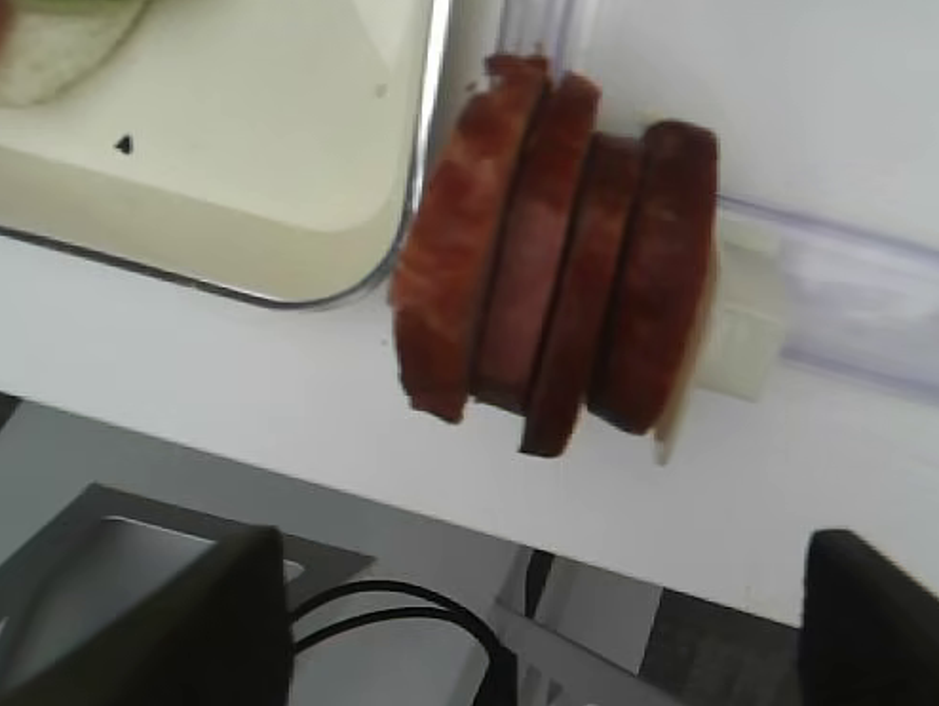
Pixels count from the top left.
Operator: How far off is the tray at [268, 92] from the hand's fingertips? [millimeters] Roughly is fine. Answer in a sentence.
Robot: The gap from the gripper tips to the tray at [268, 92] is around 140 mm.
Operator: How far off is the meat patty at [438, 292] from the hand's fingertips? [millimeters] Roughly is fine. Answer in a sentence.
Robot: The gap from the gripper tips to the meat patty at [438, 292] is around 49 mm.
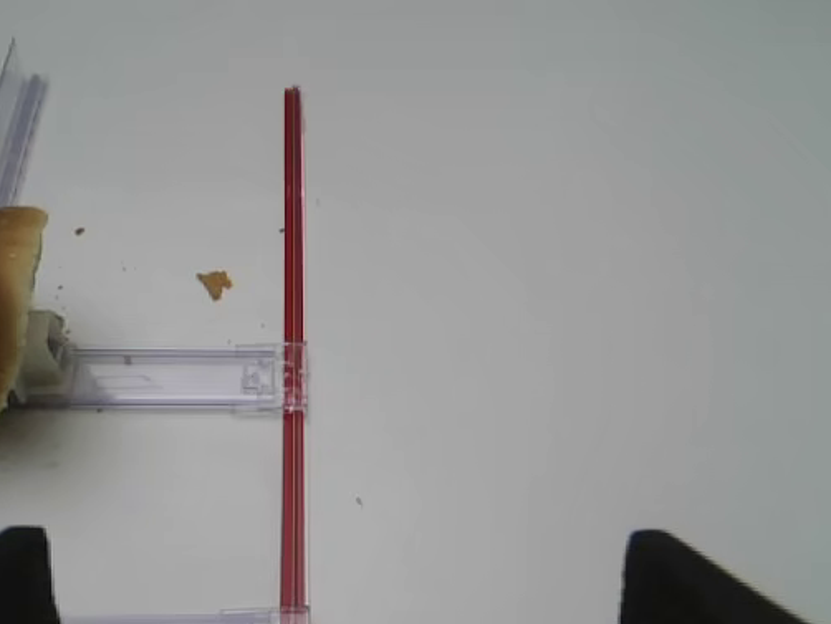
Operator: How far off is the long red plastic strip at [292, 573] from the hand's fingertips? [millimeters] Roughly is fine. Answer in a sentence.
Robot: The gap from the gripper tips to the long red plastic strip at [292, 573] is around 237 mm.
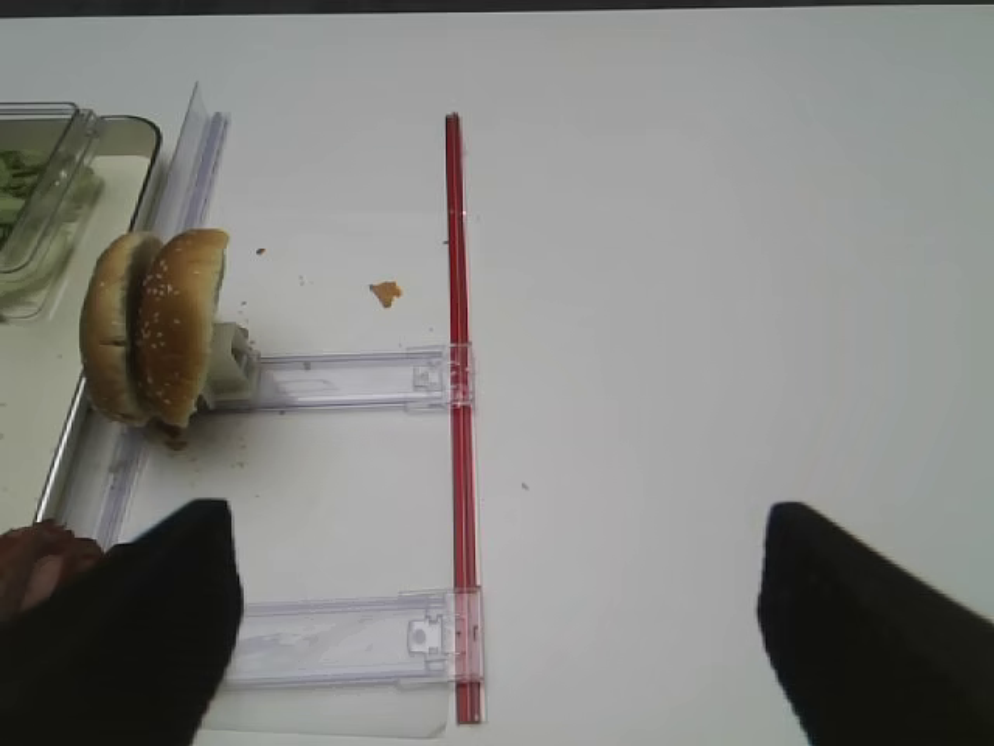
Operator: How far off is the crumb at [389, 291] from the hand's fingertips? [millimeters] Roughly is fine. Answer in a sentence.
Robot: The gap from the gripper tips to the crumb at [389, 291] is around 341 mm.
